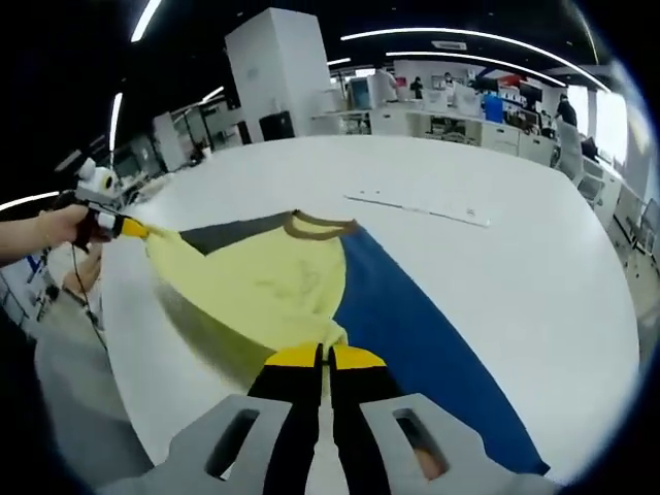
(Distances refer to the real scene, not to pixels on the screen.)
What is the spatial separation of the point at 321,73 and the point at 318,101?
0.503 meters

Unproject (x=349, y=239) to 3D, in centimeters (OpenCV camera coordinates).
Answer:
(3.5, -1.4, 33.6)

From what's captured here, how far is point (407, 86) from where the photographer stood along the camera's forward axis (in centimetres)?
466.9

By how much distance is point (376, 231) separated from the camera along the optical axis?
34.9 centimetres

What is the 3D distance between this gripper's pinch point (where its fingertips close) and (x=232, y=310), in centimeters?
8.8

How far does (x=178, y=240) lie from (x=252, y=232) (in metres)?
0.157

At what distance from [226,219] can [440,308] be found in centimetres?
48.4

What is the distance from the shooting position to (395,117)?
72.91 inches

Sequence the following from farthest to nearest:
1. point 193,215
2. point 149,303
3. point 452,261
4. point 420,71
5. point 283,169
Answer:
point 420,71 → point 283,169 → point 193,215 → point 149,303 → point 452,261

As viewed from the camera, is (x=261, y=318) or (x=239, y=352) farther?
(x=239, y=352)

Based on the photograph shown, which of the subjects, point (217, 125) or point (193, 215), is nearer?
point (193, 215)

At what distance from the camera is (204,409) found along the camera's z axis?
163mm

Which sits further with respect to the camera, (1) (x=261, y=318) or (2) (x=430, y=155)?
(2) (x=430, y=155)

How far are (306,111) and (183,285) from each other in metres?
2.983

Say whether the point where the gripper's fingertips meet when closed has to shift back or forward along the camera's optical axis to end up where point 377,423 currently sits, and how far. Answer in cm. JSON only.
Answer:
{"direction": "back", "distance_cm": 8.1}

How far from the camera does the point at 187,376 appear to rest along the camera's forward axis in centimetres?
19.6

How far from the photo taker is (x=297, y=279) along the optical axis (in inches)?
11.54

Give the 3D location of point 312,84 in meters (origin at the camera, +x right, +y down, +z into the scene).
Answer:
(-0.186, -2.313, 2.431)

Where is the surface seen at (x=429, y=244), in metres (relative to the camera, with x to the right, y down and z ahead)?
(0.155, -0.006, 0.303)

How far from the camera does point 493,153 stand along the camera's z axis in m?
0.595

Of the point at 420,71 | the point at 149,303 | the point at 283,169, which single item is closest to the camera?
the point at 149,303

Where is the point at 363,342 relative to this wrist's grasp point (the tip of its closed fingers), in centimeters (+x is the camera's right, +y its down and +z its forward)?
(2.7, 4.1, 8.0)

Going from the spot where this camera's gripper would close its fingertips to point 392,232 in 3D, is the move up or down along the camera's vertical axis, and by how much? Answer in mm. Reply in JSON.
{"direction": "up", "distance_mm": 82}

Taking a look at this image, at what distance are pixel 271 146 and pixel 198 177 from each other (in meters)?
0.430

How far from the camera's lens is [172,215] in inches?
24.63

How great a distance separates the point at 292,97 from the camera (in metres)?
2.267

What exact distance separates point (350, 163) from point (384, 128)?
1.762 metres
